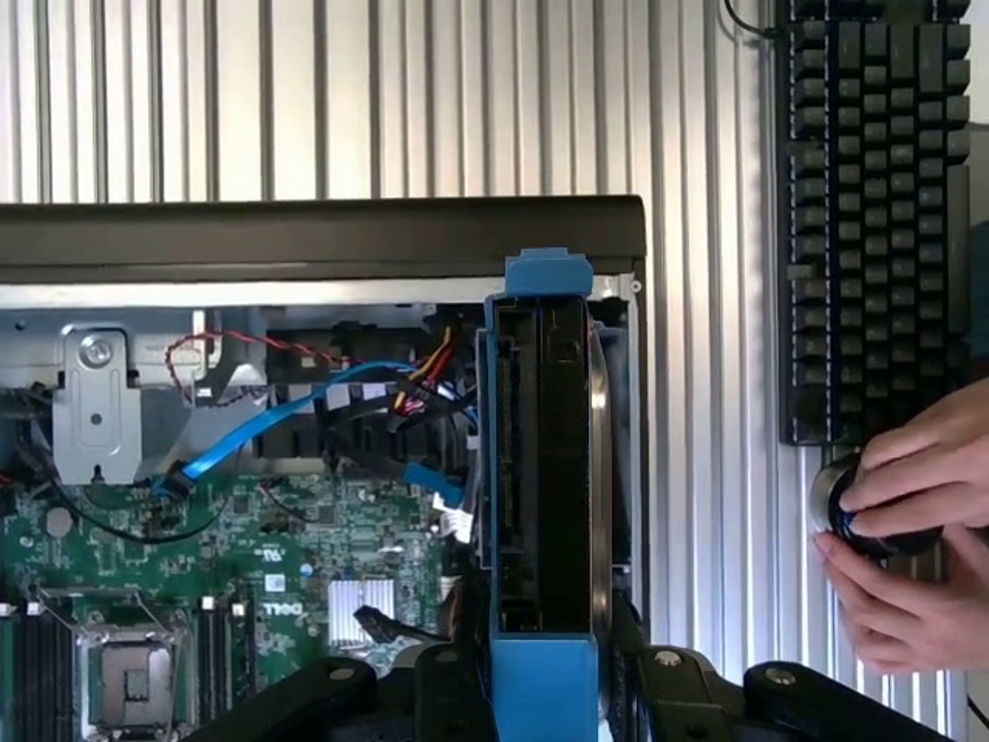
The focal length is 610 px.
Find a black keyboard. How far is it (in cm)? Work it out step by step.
Pixel: (873, 73)
Opposite edges: (781, 222), (968, 222)
Span in pixels = 968 - 781 = 187 px
Actual span ≈ 12.2 cm
Depth = focal length × actual span / span in pixels = 610 × 12.2 / 187 = 39.8 cm
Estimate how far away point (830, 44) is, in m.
0.41
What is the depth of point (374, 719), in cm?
9.3
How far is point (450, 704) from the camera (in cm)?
8.8
